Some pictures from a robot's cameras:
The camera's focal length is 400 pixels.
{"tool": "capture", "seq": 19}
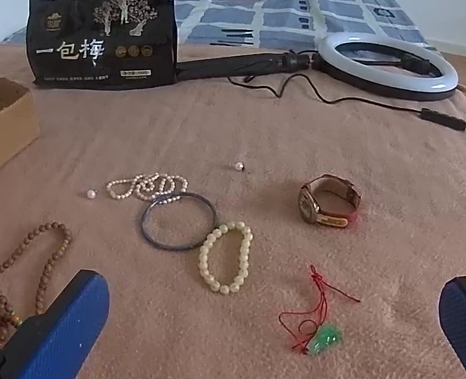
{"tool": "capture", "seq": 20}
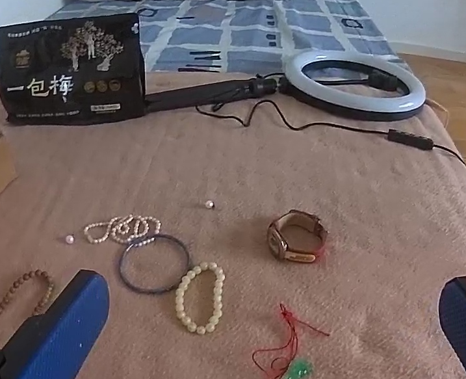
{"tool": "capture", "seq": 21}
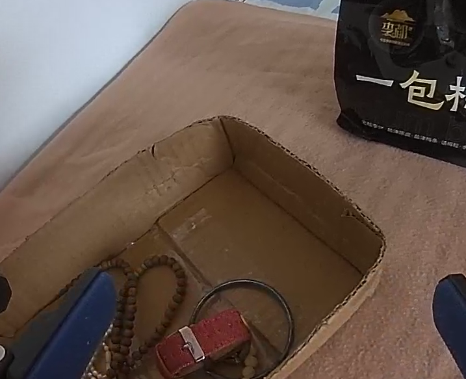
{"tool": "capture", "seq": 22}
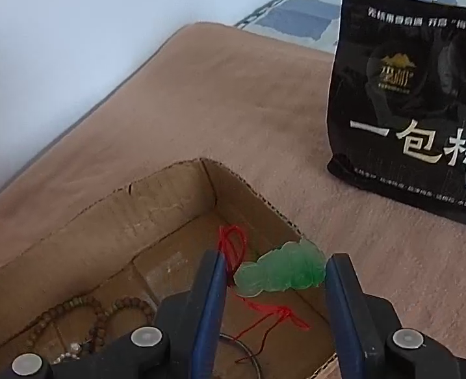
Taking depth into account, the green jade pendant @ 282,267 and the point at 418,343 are 5.2 centimetres apart.
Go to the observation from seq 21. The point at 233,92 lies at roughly 41.0 centimetres from the camera.
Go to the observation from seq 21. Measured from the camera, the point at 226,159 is 33.0 centimetres away.
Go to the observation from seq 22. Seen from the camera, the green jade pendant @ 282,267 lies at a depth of 12.2 centimetres.
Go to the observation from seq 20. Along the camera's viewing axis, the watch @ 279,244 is 38.0 centimetres out.
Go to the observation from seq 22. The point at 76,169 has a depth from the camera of 39.6 centimetres.
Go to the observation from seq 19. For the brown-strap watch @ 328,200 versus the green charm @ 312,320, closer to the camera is the green charm.
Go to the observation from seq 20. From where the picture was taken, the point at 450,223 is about 41.1 centimetres away.
